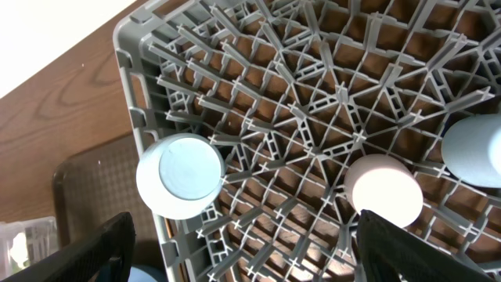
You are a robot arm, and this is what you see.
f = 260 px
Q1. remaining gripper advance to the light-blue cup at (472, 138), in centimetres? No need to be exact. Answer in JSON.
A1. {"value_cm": 14}

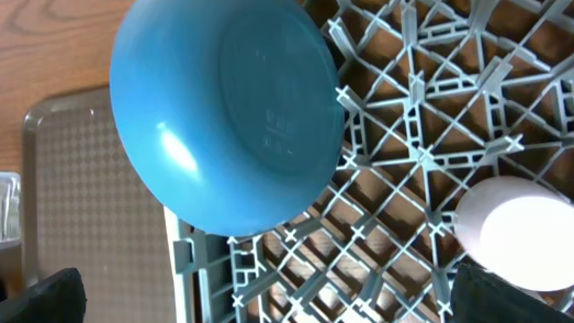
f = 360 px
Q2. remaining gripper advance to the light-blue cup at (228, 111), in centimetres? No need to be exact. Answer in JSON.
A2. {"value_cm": 13}

